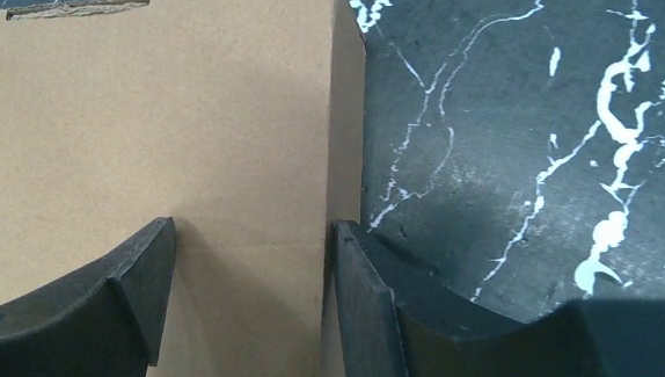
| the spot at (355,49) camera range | 7 in |
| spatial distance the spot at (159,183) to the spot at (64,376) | 3 in |
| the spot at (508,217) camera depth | 7 in |
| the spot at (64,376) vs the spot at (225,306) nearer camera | the spot at (64,376) |
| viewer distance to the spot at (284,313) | 5 in |
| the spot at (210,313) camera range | 6 in |
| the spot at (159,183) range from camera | 6 in |
